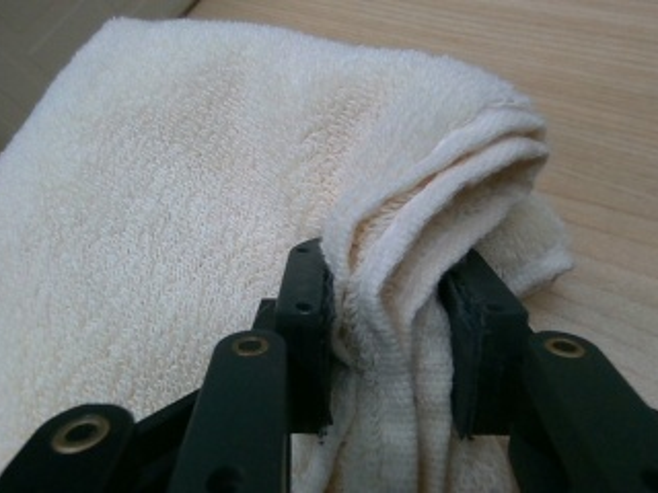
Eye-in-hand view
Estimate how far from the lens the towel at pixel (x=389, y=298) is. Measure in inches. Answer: 3.1 in
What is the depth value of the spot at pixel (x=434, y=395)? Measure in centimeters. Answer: 8.1 cm
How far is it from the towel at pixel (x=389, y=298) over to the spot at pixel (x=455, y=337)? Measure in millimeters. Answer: 14 mm
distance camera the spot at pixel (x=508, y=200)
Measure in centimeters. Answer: 8.3 cm
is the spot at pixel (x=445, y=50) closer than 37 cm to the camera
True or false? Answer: true
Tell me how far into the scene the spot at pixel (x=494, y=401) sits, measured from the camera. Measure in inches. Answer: 2.9 in
